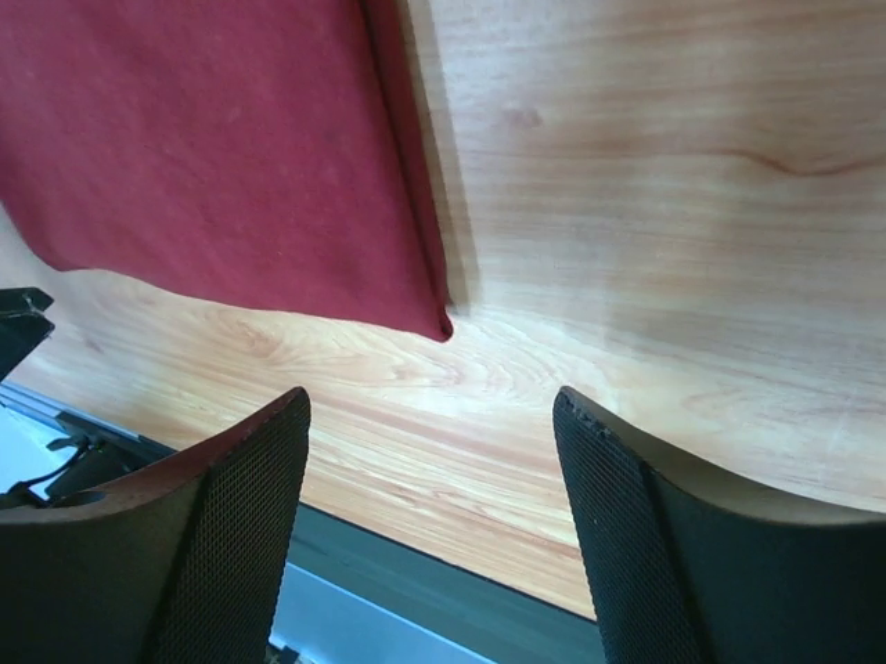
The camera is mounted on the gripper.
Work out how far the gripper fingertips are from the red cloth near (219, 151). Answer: approx. 98 millimetres
